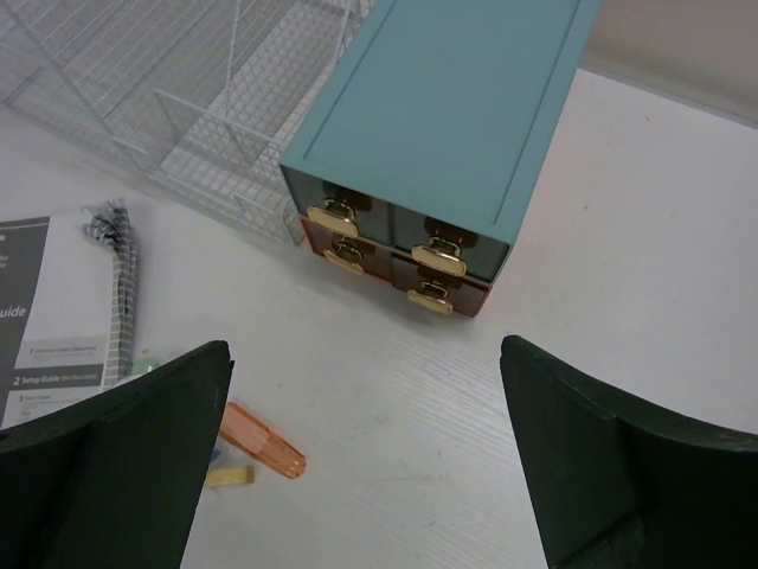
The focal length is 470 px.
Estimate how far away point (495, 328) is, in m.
0.416
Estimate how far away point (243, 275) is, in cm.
44.2
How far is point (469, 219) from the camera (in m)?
0.291
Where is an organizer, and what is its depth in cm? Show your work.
Position in the image: (411, 162)
Endpoints: (324, 87), (540, 164)
Span in pixels = √((540 - 324)² + (164 - 87)²) = 229 px
Physical span ≈ 15.9 cm
Depth = focal length · physical span / span in pixels = 470 · 15.9 / 229 = 32.6 cm
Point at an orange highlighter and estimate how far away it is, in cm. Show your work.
Position in the image: (243, 432)
Endpoints: (252, 455), (271, 429)
Span in pixels = √((271 - 252)² + (455 - 429)²) = 32 px
Physical span ≈ 2.5 cm
Depth = focal length · physical span / span in pixels = 470 · 2.5 / 32 = 36.7 cm
